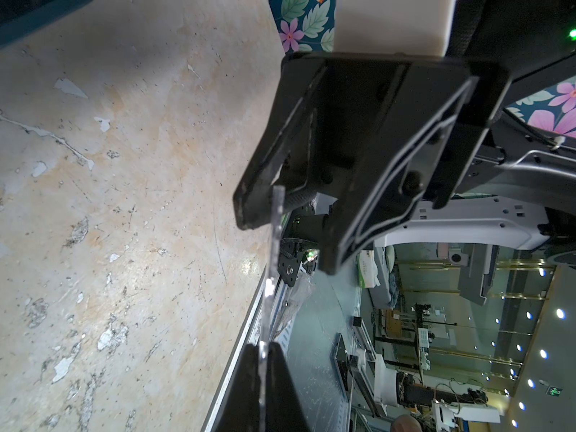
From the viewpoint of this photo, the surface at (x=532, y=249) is 32.5 centimetres away.
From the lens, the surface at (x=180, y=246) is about 24.6 centimetres away.
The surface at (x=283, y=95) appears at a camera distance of 10.1 centimetres.
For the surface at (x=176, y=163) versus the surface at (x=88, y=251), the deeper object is the surface at (x=176, y=163).
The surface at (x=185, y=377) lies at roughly 23.6 centimetres from the camera.
